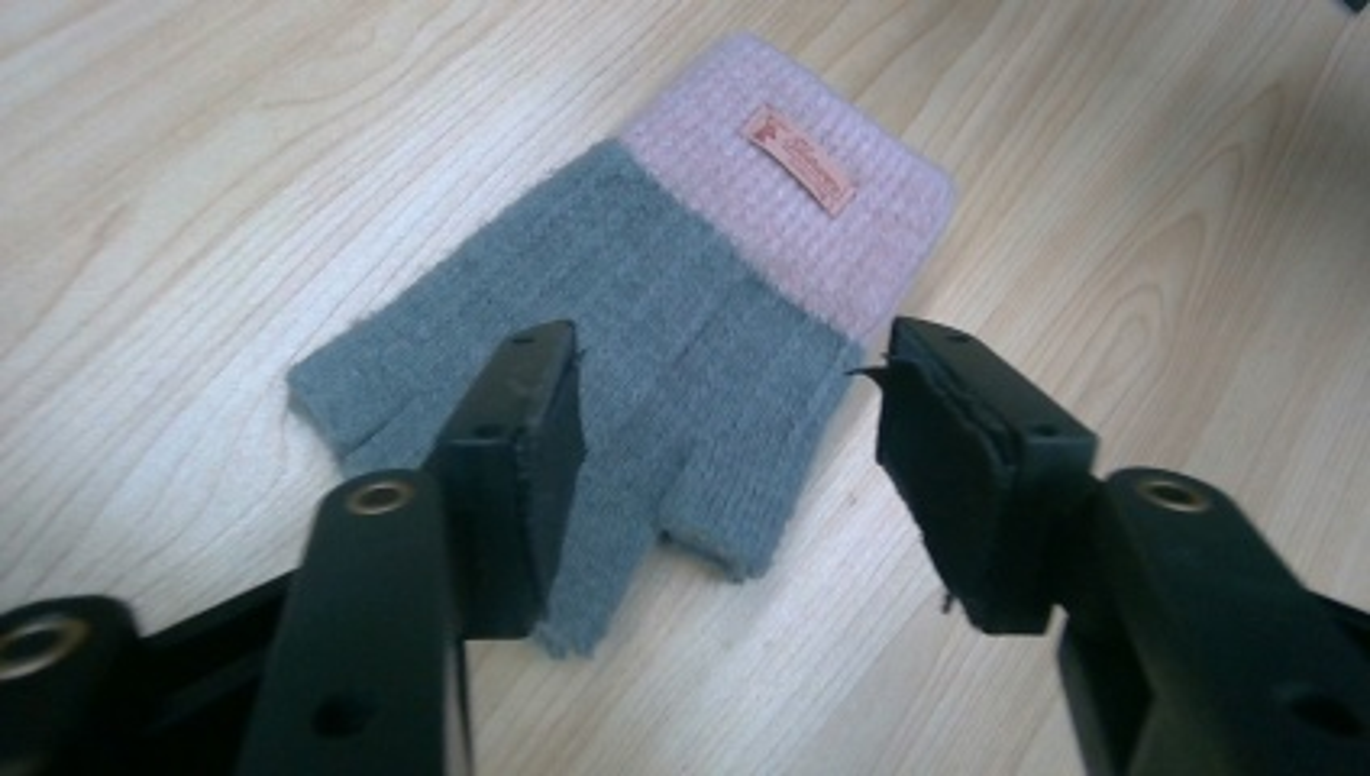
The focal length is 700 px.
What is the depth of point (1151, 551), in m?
0.063
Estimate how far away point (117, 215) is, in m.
0.180
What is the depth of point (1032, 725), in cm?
18.6
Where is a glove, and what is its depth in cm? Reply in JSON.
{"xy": [647, 341], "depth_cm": 17.9}
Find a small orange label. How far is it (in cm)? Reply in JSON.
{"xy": [796, 156], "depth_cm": 17.4}
